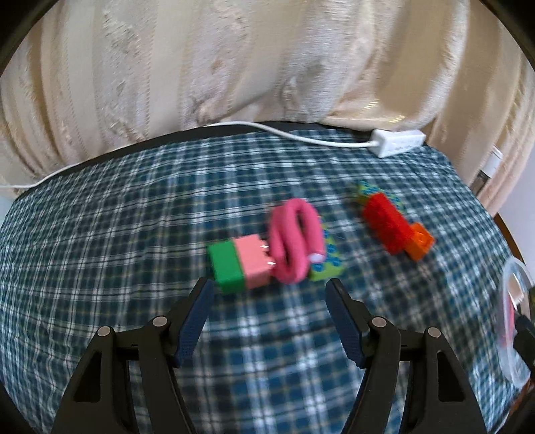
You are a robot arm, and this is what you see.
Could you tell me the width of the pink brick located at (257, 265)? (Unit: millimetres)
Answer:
22 mm
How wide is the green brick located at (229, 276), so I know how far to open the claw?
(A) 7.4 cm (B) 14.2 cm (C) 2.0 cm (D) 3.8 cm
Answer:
C
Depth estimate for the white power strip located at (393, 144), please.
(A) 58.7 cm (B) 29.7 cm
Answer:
B
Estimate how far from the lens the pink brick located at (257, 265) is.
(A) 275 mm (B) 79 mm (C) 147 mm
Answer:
C
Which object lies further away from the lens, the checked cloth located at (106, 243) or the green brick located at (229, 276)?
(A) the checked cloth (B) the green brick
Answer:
A
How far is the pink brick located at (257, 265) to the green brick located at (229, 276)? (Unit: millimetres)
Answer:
21 mm
